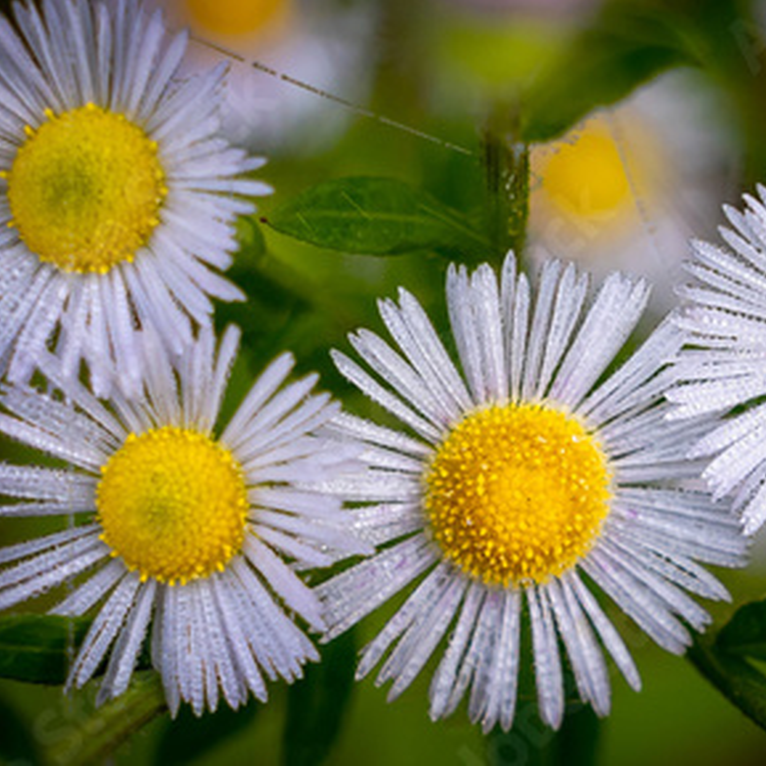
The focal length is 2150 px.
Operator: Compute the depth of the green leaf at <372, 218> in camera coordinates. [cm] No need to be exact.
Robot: 8 cm
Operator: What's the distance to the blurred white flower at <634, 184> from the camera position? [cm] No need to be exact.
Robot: 10 cm
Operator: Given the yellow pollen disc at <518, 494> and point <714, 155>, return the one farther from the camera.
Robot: point <714, 155>
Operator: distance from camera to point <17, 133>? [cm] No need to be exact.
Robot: 9 cm
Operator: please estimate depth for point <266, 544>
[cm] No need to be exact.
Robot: 8 cm
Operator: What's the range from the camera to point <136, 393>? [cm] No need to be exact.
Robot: 8 cm
